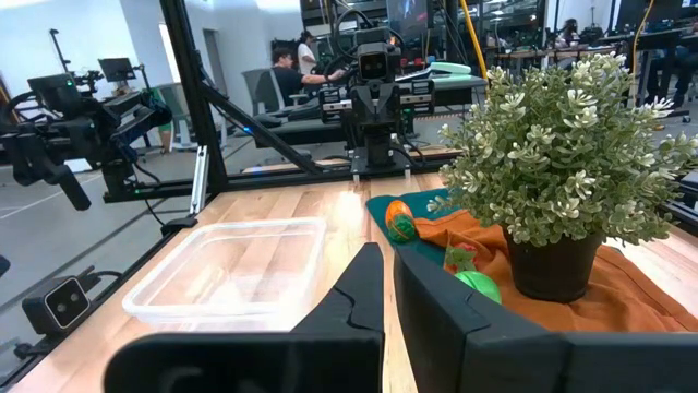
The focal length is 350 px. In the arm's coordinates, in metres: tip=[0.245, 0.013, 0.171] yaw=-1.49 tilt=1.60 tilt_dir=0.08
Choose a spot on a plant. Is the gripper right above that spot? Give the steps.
Plant: at (563, 173)
Where the gripper would land: below the picture
Error right in the picture ≈ 0.148 m
Error up in the picture ≈ 0.156 m
Picture right, in the arm's axes = (cos(yaw), sin(yaw)) = (cos(-1.49), sin(-1.49)) = (0.081, -0.997)
Picture up, in the arm's axes = (-sin(yaw), cos(yaw)) = (0.997, 0.081)
Move = error right * picture right + error up * picture up = 0.148 * (0.081, -0.997) + 0.156 * (0.997, 0.081) = (0.168, -0.135) m
Target = tip + move = (0.245, 0.013) + (0.168, -0.135) = (0.413, -0.122) m
Distance to move = sqrt(0.168^2 + (-0.135)^2) = 0.216 m
Lined up (within 0.02 m)? 0.216 >= 0.02, so no
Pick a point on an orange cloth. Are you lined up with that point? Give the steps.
Orange cloth: at (624, 305)
Where the gripper would land: below the picture
Error right in the picture ≈ 0.222 m
Error up in the picture ≈ 0.169 m
Picture right, in the arm's axes = (cos(yaw), sin(yaw)) = (cos(-1.49), sin(-1.49)) = (0.081, -0.997)
Picture up, in the arm's axes = (-sin(yaw), cos(yaw)) = (0.997, 0.081)
Move = error right * picture right + error up * picture up = 0.222 * (0.081, -0.997) + 0.169 * (0.997, 0.081) = (0.186, -0.208) m
Target = tip + move = (0.245, 0.013) + (0.186, -0.208) = (0.431, -0.195) m
Distance to move = sqrt(0.186^2 + (-0.208)^2) = 0.279 m
Lined up (within 0.02 m)? 0.279 >= 0.02, so no
